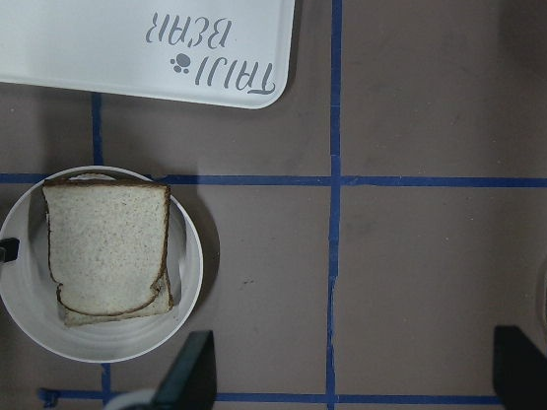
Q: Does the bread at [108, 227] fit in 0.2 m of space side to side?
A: Yes.
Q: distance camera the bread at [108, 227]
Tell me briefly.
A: Maybe 0.441 m.
